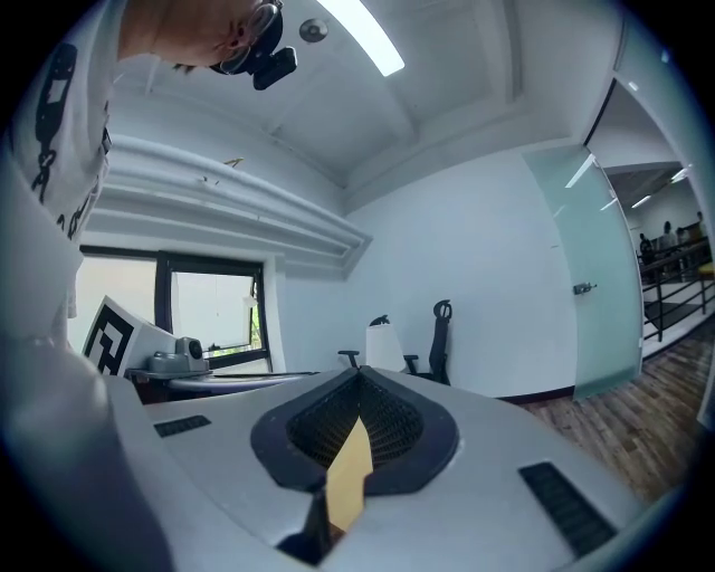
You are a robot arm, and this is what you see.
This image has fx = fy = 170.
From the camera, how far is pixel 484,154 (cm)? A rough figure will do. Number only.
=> 128
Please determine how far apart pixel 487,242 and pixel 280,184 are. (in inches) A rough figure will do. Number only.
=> 85
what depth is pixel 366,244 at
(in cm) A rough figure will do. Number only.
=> 204
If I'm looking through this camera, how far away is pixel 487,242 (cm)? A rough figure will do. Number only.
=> 129
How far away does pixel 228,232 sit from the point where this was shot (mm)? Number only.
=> 1164
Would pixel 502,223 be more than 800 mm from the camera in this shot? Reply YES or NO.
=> YES
